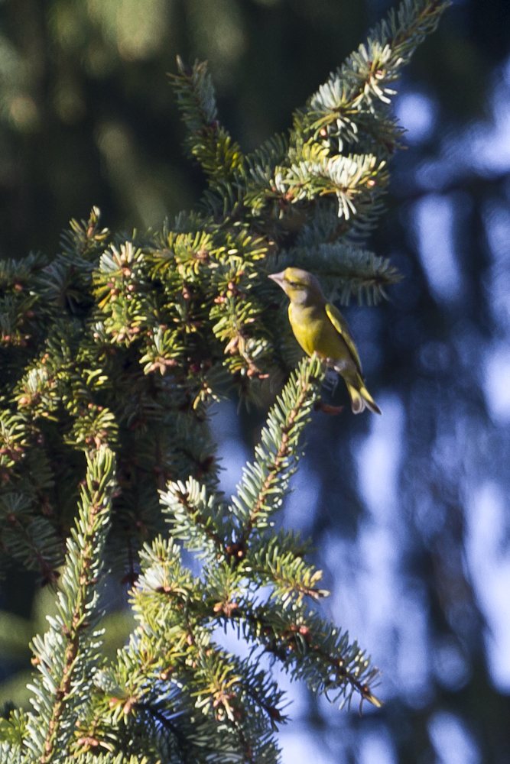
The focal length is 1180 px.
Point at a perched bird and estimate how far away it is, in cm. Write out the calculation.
Pixel: (324, 332)
Edges: (286, 268), (376, 413)
Size in the image = √((376 - 286)² + (413 - 268)²) = 171 px
Real size ≈ 15.6 cm
Depth = focal length × real size / size in the image = 1180 × 15.6 / 171 = 107.6 cm
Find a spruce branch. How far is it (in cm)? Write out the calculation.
Pixel: (276, 454)
Edges: (235, 554), (314, 357)
Size in the image = √((314 - 235)² + (554 - 357)²) = 212 px
Real size ≈ 15.6 cm
Depth = focal length × real size / size in the image = 1180 × 15.6 / 212 = 86.8 cm
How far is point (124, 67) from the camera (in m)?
1.427
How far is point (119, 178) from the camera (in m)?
1.430
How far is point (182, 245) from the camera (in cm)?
95.7
